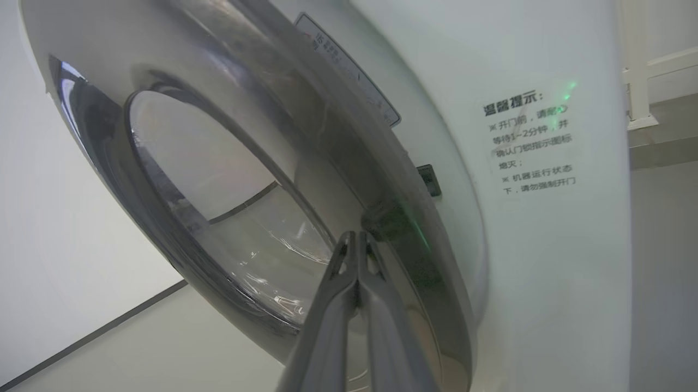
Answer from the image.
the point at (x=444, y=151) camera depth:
12.7 centimetres.
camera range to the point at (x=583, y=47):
8.1 centimetres.
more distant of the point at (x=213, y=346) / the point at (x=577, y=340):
The point at (x=213, y=346).
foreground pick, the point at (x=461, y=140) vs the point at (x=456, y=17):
The point at (x=456, y=17).
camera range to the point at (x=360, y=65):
12.6 centimetres.
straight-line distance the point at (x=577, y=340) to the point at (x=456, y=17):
17.0 centimetres.
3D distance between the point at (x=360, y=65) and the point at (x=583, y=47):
8.3 centimetres.
